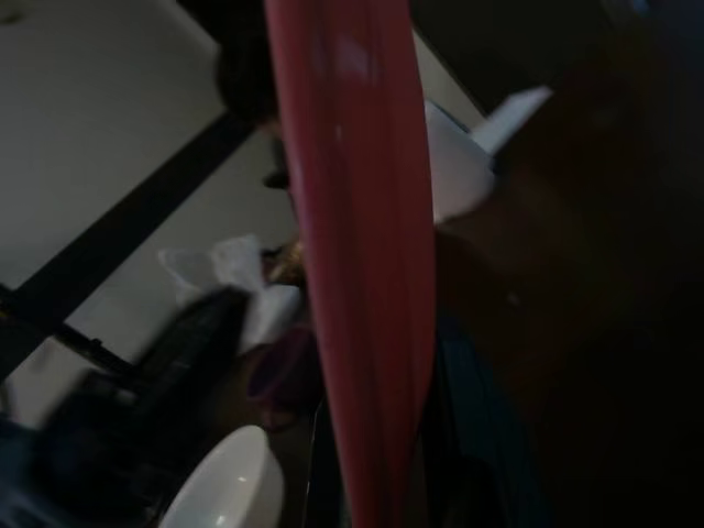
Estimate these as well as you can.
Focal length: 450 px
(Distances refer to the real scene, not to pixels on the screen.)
Can you measure pixel (453, 440) to pixel (349, 205)?
3.8 cm
Can you see whether pixel (349, 205) or pixel (531, 306) is farther from the camera?
pixel (531, 306)
From the camera, how far is pixel (352, 509)?
6.2 cm
In three-dimensional space, how far apart are pixel (352, 509) and pixel (531, 306)?
28.9 cm
dist pixel (345, 61) to pixel (410, 358)?
4.4 cm
